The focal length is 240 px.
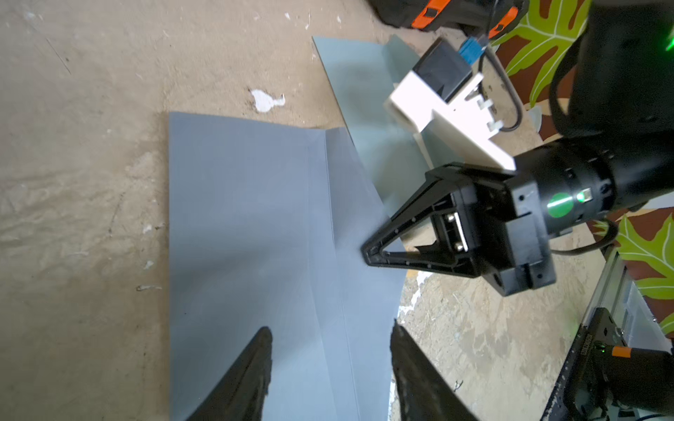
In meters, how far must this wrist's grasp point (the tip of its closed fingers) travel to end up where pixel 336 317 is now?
0.088

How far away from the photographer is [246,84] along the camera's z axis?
20.3 centimetres

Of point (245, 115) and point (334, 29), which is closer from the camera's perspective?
point (245, 115)

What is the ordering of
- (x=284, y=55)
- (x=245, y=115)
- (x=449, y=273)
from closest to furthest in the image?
1. (x=449, y=273)
2. (x=245, y=115)
3. (x=284, y=55)

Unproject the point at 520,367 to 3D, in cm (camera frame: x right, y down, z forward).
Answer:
(20.4, 16.5, 25.8)

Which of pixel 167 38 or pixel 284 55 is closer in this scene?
pixel 167 38

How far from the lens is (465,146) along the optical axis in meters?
0.160

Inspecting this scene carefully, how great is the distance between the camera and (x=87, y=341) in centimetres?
11.8

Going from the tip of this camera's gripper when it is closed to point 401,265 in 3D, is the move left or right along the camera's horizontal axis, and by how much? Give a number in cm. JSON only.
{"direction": "right", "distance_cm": 5.2}

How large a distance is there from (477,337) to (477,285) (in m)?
0.050

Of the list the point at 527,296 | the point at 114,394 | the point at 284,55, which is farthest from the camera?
the point at 527,296

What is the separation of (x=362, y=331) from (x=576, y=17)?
2.217 ft

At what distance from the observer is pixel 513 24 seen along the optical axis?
0.462 m

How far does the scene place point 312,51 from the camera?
0.250 meters

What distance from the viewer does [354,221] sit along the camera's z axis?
205mm

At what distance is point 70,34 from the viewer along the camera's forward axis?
15.3 cm

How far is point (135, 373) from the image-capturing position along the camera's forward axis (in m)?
0.122

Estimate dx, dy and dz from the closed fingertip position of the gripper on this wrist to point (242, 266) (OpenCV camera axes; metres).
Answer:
(-0.063, -0.013, 0.064)

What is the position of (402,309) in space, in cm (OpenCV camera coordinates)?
(6.0, 8.5, 20.9)

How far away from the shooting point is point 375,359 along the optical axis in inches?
7.24

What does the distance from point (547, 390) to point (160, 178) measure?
1.411ft

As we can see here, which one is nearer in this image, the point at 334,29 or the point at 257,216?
the point at 257,216

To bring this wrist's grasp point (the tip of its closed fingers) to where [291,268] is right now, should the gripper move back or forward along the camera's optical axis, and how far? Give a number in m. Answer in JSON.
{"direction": "forward", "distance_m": 0.079}

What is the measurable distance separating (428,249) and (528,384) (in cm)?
21.1

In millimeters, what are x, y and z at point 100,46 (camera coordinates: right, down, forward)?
(-158, -102, 160)

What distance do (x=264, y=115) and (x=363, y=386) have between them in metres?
0.214

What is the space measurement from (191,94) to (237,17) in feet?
0.320
